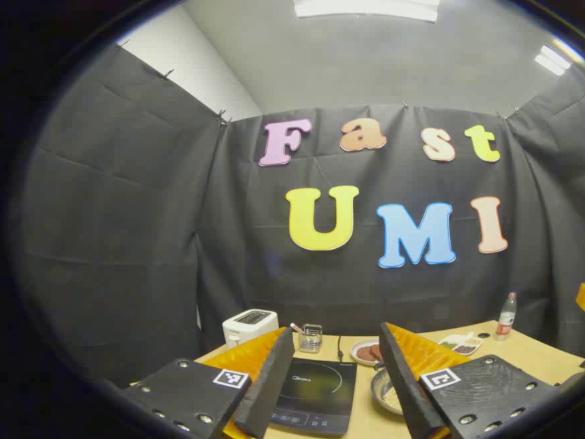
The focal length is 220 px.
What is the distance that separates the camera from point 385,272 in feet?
2.804

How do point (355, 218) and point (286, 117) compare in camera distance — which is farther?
point (286, 117)

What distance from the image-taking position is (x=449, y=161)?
83.5 cm

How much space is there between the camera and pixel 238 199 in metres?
1.152

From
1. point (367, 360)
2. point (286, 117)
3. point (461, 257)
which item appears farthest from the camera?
point (286, 117)

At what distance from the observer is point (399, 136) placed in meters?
0.940

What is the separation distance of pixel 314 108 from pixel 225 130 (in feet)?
2.068

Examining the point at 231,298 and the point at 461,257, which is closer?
the point at 461,257

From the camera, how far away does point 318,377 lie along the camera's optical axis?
42.6 centimetres

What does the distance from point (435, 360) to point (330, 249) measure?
0.882m

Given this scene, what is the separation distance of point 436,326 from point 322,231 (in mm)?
781

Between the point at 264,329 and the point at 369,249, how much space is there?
58.4cm

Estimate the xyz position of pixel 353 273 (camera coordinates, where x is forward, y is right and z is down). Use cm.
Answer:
(89.5, 26.9, 27.8)

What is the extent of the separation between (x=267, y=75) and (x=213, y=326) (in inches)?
106.60

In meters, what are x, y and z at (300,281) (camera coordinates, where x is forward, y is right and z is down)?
(0.959, 0.031, 0.326)

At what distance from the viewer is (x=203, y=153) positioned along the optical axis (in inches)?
49.09

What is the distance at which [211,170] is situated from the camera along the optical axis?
1.243m

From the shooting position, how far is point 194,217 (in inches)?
44.67

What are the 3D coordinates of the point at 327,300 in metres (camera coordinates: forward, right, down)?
(0.910, 0.148, 0.425)

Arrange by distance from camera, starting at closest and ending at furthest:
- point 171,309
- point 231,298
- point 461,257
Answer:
point 461,257 → point 171,309 → point 231,298

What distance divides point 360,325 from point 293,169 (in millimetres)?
950

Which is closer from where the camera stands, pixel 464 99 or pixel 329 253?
pixel 329 253

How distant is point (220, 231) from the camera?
111.5 cm
